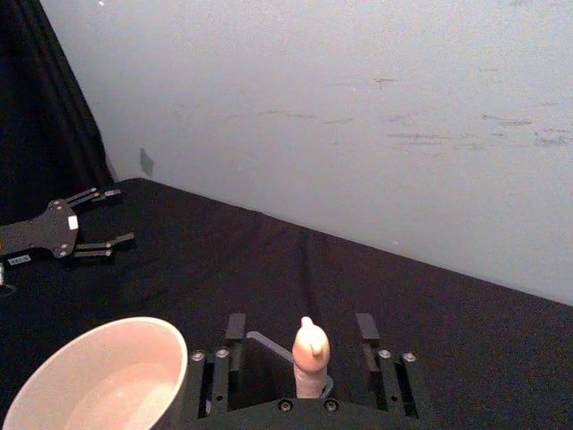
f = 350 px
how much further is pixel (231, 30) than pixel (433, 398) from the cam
About 0.191 m.
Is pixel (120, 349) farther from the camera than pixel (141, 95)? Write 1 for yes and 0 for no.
0
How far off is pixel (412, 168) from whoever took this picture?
About 0.402 m.
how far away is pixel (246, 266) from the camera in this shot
About 0.490 m.
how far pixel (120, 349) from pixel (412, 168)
About 0.357 m.
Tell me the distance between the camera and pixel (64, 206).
About 0.394 m.
